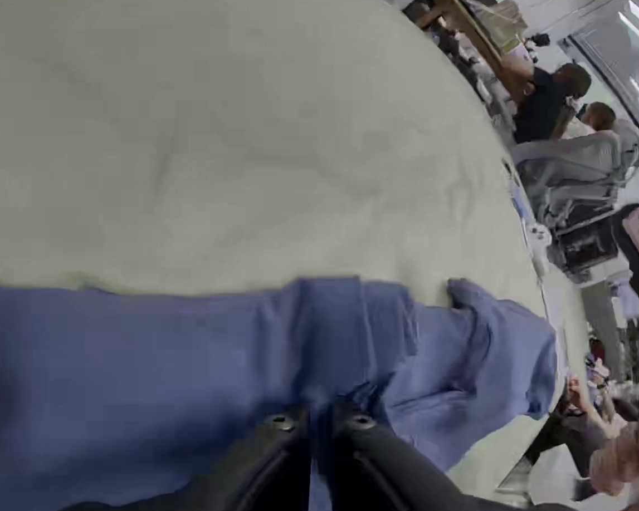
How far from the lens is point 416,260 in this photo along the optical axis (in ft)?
0.776

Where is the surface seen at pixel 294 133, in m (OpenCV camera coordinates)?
(-0.015, -0.077, 0.190)

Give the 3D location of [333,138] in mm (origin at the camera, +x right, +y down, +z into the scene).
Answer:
(10, -83, 216)

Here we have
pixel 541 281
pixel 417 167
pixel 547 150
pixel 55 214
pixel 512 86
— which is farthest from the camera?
pixel 512 86

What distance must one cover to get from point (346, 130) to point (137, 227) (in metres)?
0.175

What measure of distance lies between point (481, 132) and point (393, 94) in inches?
17.29

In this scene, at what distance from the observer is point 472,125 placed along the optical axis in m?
0.596

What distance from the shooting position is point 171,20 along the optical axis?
0.153m

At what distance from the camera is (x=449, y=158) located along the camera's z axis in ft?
1.256

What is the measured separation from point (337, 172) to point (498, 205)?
40.5 cm

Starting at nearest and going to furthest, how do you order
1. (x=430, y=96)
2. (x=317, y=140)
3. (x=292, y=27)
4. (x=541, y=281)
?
(x=317, y=140), (x=292, y=27), (x=430, y=96), (x=541, y=281)

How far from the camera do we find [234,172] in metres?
0.149

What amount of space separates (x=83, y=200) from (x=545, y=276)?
779 mm

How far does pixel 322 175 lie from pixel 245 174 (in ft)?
0.185

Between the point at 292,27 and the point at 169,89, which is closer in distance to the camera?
the point at 169,89

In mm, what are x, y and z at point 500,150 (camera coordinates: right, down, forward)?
(507, -296, 768)

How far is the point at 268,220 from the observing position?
0.154 meters

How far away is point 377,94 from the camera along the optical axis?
0.989ft

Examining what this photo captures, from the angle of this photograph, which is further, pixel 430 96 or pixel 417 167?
pixel 430 96

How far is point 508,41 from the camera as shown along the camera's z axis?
111.2 cm

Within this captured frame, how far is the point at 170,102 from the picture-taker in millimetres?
136

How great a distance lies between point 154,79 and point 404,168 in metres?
0.215

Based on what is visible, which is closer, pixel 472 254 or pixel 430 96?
pixel 472 254
